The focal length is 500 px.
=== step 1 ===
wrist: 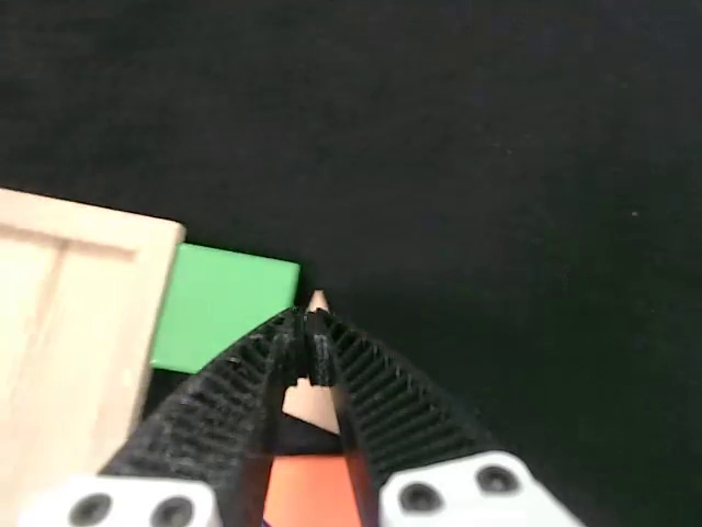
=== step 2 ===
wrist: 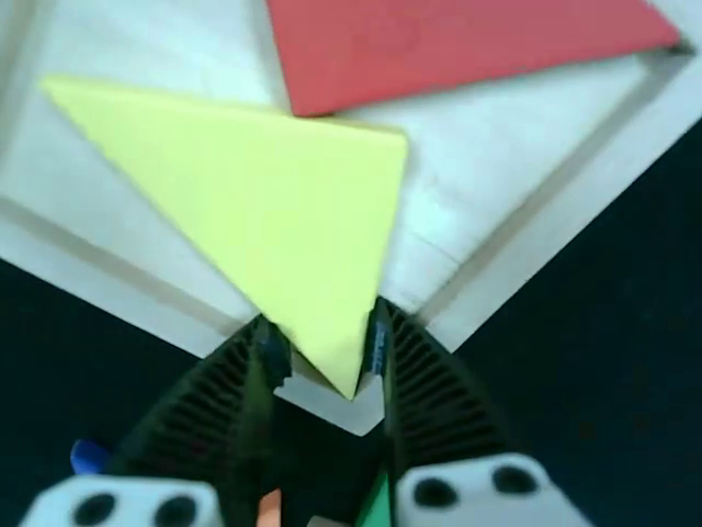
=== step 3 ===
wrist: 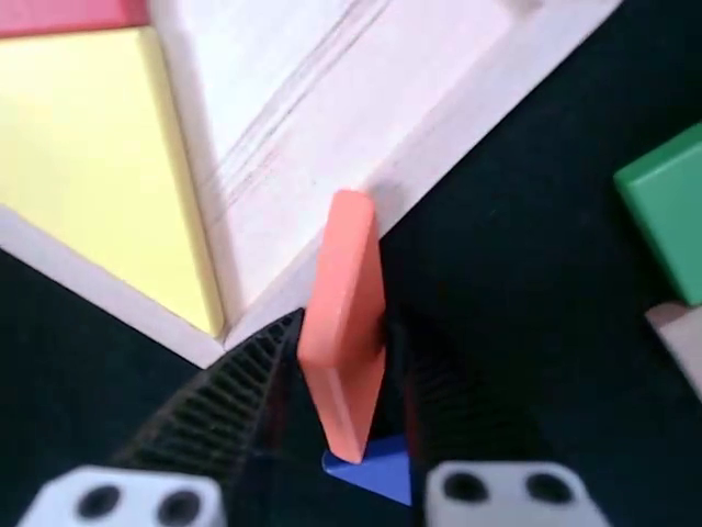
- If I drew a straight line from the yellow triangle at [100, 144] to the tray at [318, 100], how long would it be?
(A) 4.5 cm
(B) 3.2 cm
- (A)
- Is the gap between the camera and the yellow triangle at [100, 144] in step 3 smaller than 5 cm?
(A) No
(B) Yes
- (A)
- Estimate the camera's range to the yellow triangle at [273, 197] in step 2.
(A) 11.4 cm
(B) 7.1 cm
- (A)
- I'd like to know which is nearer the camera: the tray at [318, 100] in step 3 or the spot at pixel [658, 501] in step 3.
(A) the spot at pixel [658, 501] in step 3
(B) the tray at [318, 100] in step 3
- (B)
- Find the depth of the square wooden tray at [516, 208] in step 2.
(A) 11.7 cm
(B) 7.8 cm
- (A)
